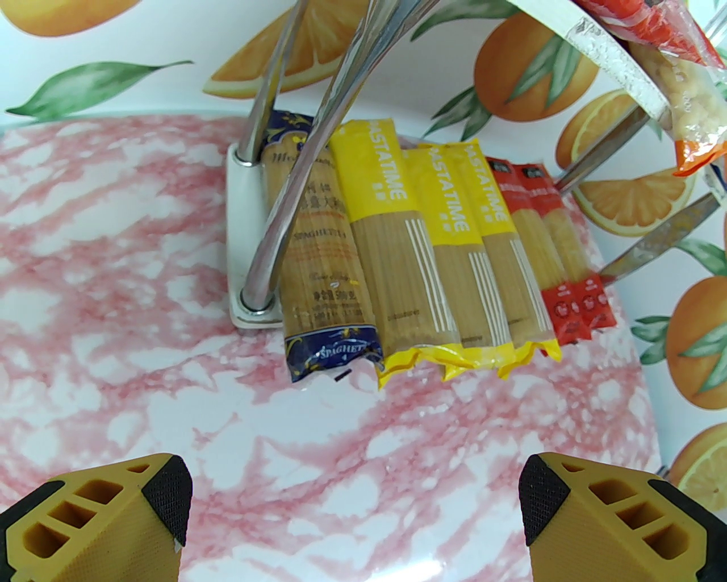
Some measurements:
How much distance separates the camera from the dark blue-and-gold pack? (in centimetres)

27.2

